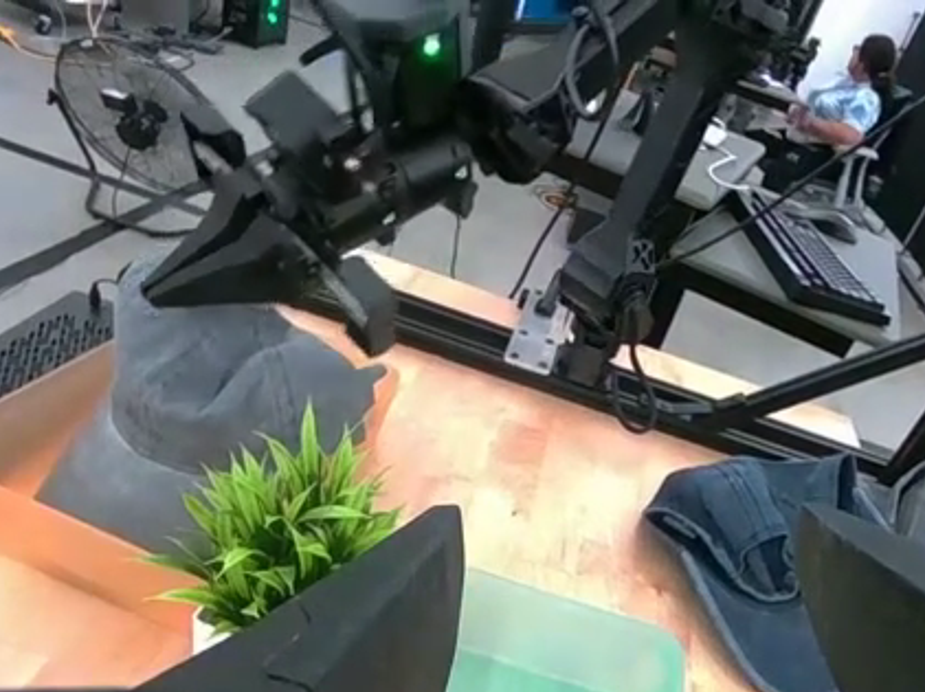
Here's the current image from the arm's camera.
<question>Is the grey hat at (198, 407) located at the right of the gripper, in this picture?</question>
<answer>No.</answer>
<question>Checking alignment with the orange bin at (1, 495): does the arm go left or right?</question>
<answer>Left.</answer>
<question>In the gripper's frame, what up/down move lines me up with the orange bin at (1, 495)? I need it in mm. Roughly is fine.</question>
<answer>Down: 126 mm.</answer>
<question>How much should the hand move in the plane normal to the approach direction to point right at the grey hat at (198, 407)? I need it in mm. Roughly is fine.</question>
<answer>Left: 231 mm, down: 97 mm.</answer>
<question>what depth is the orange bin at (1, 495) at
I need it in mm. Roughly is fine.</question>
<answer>390 mm.</answer>
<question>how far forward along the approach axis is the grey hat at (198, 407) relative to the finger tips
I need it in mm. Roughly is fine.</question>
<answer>312 mm.</answer>
